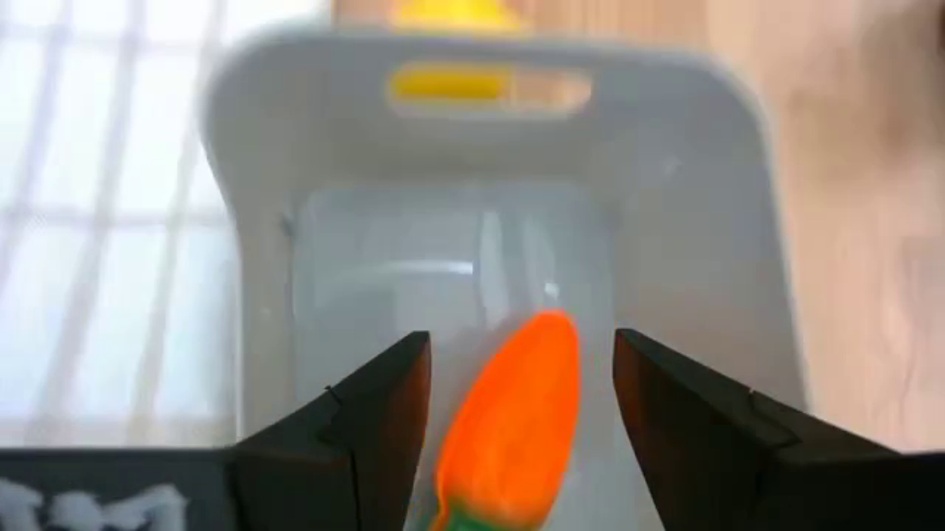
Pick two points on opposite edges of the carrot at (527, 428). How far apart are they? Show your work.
Real size ≈ 4.0 cm
Edges: (461, 409), (572, 441)
Size in the image = sqrt((572 - 461)^2 + (441 - 409)^2) = 116 px
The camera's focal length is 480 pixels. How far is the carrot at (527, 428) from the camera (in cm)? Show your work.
Distance from the camera = focal length * real size / size in the image = 480 * 4.0 / 116 = 16.6 cm
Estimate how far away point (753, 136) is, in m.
0.139
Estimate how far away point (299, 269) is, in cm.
17.1
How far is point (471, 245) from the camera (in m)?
0.189
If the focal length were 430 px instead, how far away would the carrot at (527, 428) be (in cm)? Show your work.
Distance from the camera = focal length * real size / size in the image = 430 * 4.0 / 116 = 14.8 cm
